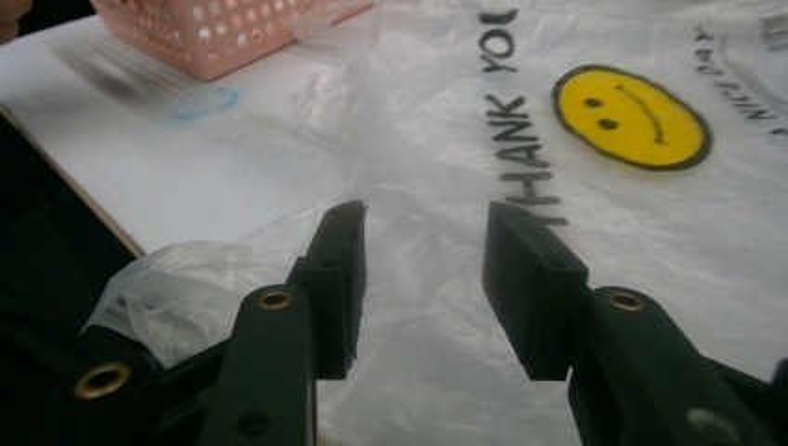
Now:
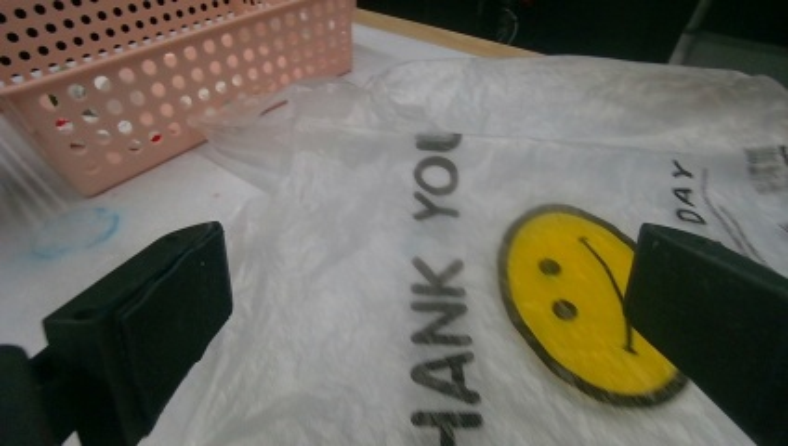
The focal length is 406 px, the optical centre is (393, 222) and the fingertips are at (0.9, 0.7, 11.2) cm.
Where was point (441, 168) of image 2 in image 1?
[501, 38]
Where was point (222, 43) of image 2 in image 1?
out of view
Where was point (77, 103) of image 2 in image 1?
out of view
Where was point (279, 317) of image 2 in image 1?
[390, 130]
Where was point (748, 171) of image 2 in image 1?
[762, 36]
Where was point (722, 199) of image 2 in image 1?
[738, 57]
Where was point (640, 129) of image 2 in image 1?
[667, 6]
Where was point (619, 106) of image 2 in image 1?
out of view
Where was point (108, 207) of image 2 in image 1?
[226, 87]
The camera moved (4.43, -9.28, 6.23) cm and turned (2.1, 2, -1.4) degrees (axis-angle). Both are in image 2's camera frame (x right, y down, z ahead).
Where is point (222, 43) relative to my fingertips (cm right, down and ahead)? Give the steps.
Same point in image 1: out of view, so can't triangulate
Depth by eye ≈ 29.1 cm
Right of the camera ≈ -12.4 cm
Down from the camera ≈ -13.0 cm
Offset = (right, down, depth) − fingertips = (-12.4, -13.0, 29.1) − (0.9, 0.7, 11.2) = (-13.3, -13.7, 17.9) cm
If I closed now, would that point be between the fingertips? no
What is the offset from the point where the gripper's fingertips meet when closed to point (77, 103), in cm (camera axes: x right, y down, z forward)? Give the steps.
Same point in image 1: out of view, so can't triangulate
Depth by eye ≈ 23.9 cm
Right of the camera ≈ -18.8 cm
Down from the camera ≈ -7.1 cm
Offset = (right, down, depth) − fingertips = (-18.8, -7.1, 23.9) − (0.9, 0.7, 11.2) = (-19.7, -7.8, 12.7) cm
If I closed now, would that point be between the fingertips? no
